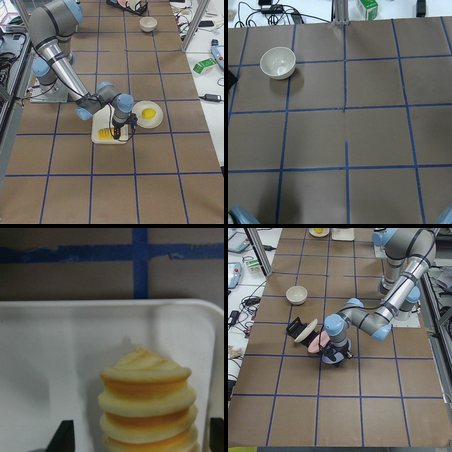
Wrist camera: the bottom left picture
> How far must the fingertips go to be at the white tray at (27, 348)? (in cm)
Around 9.6 cm to the white tray at (27, 348).
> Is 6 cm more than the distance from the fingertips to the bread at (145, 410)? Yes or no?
yes
